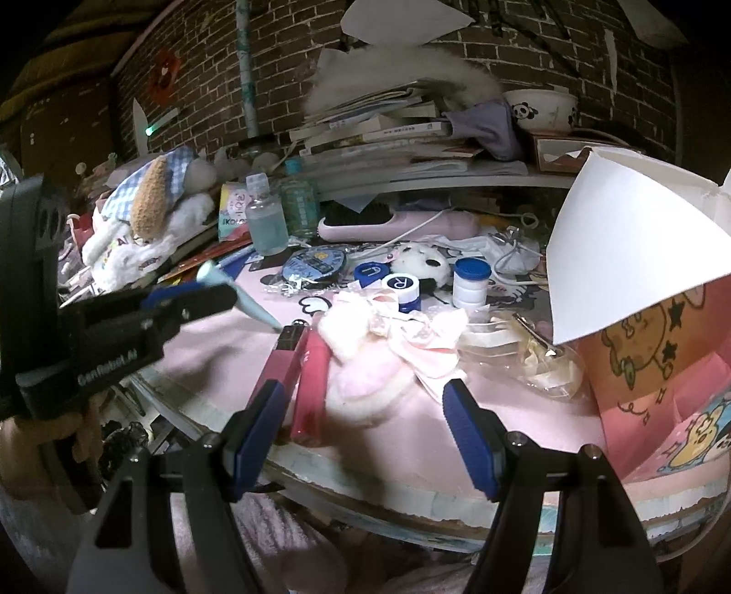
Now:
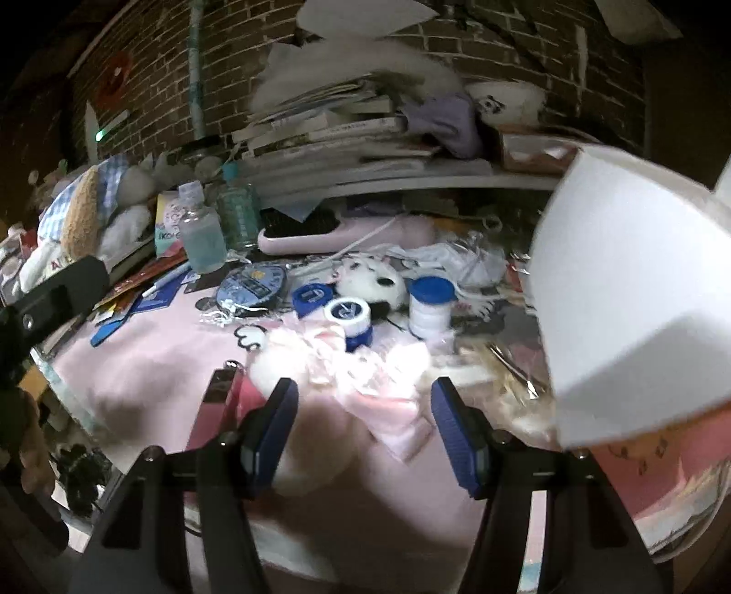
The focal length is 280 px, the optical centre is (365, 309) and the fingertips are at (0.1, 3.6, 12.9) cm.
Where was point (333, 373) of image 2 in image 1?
[388, 327]
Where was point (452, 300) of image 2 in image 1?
[489, 279]
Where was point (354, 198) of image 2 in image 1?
[406, 194]
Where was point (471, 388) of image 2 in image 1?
[500, 347]
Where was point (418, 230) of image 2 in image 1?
[462, 224]
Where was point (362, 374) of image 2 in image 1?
[413, 330]
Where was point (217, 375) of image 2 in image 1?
[287, 329]
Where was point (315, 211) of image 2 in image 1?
[371, 204]
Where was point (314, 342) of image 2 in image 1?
[374, 303]
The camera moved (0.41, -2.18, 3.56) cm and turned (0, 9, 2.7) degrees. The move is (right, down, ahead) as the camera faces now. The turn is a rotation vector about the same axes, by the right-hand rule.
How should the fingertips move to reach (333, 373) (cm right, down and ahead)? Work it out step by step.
In image 1: (388, 327)
Lens distortion: small
Corrected for the turn = (388, 327) rotated by (0, -9, -2.7) degrees = (345, 327)
Parallax in y = 327 − 373 = -46 px
Pixels from centre = 327 − 309 = 18 px
Depth = (focal length × move down − pixels from centre × move ahead) ÷ parallax = (280 × (-2.18) − 18 × 3.56) ÷ (-46) = (-610.4 − 64.08) ÷ (-46) = -674.48 ÷ (-46) = 14.7 cm
Right of the camera = (x − centre x) × depth ÷ focal length = (333 − 365) × 14.7 ÷ 280 = -1.7 cm
Down from the camera = (y − centre y) × depth ÷ focal length = (373 − 309) × 14.7 ÷ 280 = 3.4 cm
From the fingertips = (right, down, depth) − fingertips = (-1.7, 3.4, 14.7) − (0.1, 3.6, 12.9) = (-1.8, -0.2, 1.8) cm
Between the fingers? no
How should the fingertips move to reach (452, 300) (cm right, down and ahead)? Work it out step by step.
In image 1: (489, 279)
Lens distortion: too large to triangulate
Estimated depth ≈ 17.3 cm
Right of the camera ≈ 5.6 cm
Down from the camera ≈ -0.5 cm
From the fingertips = (right, down, depth) − fingertips = (5.6, -0.5, 17.3) − (0.1, 3.6, 12.9) = (5.5, -4.1, 4.4) cm
Between the fingers? no
